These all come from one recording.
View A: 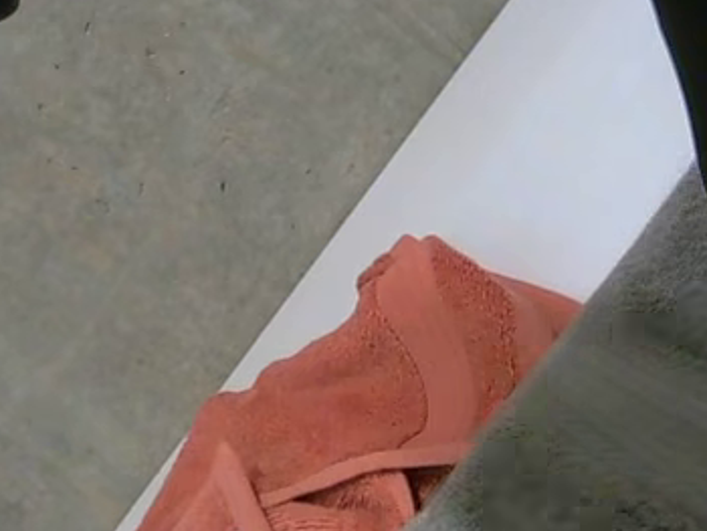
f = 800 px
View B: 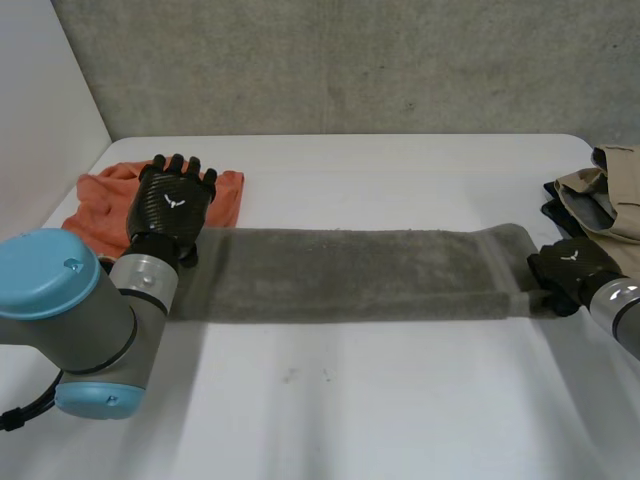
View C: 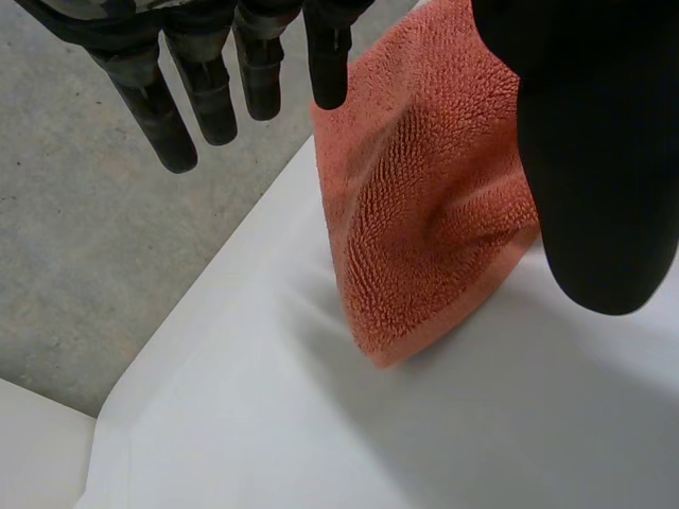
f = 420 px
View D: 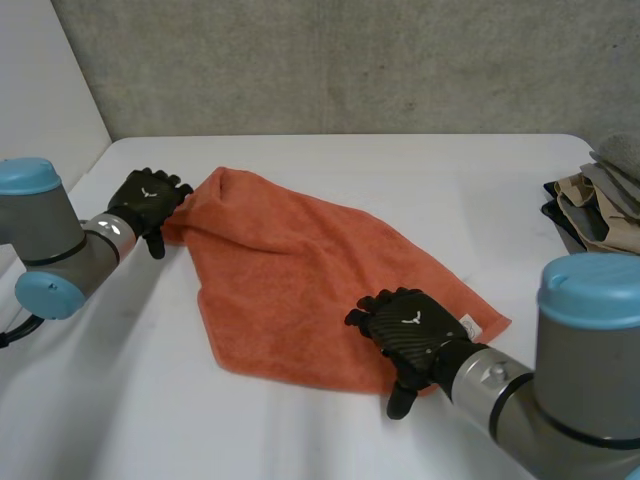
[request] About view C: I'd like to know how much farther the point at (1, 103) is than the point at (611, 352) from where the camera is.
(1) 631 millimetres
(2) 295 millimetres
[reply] (2)
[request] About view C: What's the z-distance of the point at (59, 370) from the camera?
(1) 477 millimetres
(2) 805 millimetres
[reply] (1)
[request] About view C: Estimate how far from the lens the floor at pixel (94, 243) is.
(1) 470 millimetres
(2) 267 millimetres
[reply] (1)
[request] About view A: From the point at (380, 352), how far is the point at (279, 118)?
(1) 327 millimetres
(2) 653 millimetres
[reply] (1)
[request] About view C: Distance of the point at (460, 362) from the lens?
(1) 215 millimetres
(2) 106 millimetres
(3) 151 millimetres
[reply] (3)
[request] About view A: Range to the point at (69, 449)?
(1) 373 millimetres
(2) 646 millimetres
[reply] (2)
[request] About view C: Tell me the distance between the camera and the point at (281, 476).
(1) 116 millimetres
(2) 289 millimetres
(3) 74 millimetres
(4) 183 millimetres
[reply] (4)
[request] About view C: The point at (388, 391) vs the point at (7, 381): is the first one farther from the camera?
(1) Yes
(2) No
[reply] (2)
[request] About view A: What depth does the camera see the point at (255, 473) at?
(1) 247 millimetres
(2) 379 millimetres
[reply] (2)
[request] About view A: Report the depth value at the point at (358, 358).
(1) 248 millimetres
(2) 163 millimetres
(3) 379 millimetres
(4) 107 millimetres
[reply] (3)
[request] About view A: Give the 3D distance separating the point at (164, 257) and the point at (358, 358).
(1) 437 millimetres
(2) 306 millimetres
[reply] (2)
